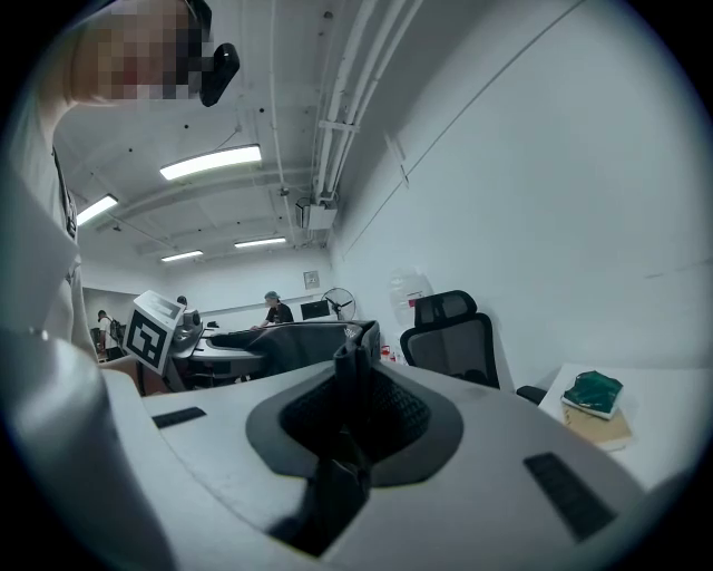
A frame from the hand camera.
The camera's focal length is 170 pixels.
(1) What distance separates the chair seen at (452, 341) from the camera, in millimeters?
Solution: ~826 mm
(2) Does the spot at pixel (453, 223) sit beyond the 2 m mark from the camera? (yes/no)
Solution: no
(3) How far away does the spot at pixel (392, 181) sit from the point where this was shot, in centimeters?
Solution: ~150.5 cm
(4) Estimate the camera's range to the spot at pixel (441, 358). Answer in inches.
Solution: ~32.2 in
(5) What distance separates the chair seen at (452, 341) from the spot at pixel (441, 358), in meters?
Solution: ~0.110 m
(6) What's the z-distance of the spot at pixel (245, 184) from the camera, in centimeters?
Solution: ~239.5 cm
